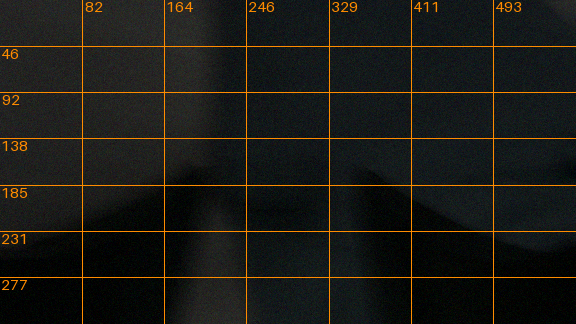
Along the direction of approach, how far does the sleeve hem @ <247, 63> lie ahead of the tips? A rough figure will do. Roughly 5 centimeters
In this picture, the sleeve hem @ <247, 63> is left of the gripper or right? Left
